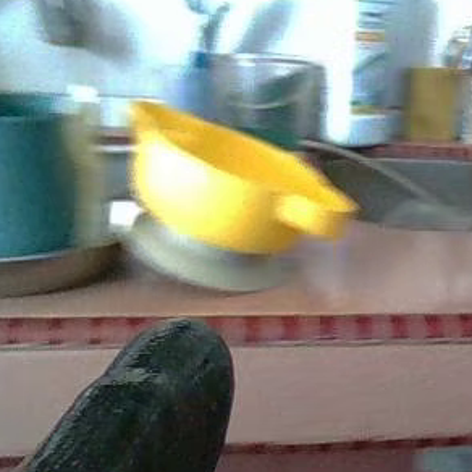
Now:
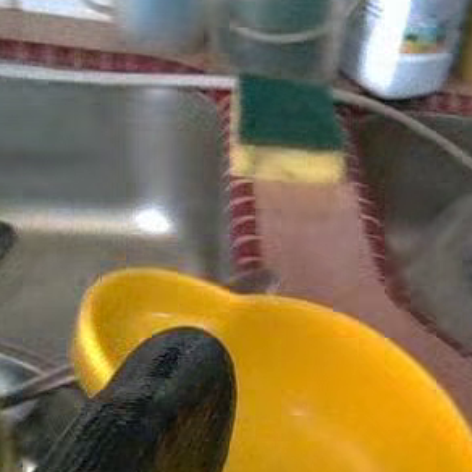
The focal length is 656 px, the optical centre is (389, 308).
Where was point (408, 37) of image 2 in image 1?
[353, 103]
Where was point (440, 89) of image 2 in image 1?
[386, 142]
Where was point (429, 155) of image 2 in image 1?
[381, 184]
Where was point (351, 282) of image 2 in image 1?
hidden
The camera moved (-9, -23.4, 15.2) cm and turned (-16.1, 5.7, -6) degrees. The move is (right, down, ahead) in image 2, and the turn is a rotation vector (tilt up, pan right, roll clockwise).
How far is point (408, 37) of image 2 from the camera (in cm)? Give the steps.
Match in image 1: (353, 103)
Lens distortion: small
Corrected for the turn = (353, 103) rotated by (16.1, -5.7, 6) degrees = (312, -136)
Disparity in y = -136 - 37 = -173 px
Pixels from centre = -136 - 308 = -444 px
Depth = (focal length * move down - pixels from centre * move ahead) / disparity = (656 * (-23.4) - (-444) * 15.2) / (-173) = (-15350.4 - (-6748.8)) / (-173) = -8601.6 / (-173) = 49.7 cm
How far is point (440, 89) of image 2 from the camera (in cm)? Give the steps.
Match in image 1: (386, 142)
Lens distortion: small
Corrected for the turn = (386, 142) rotated by (16.1, -5.7, 6) degrees = (346, -79)
Disparity in y = -79 - 89 = -168 px
Pixels from centre = -79 - 308 = -387 px
Depth = (focal length * move down - pixels from centre * move ahead) / disparity = (656 * (-23.4) - (-387) * 15.2) / (-168) = (-15350.4 - (-5882.4)) / (-168) = -9468 / (-168) = 56.4 cm
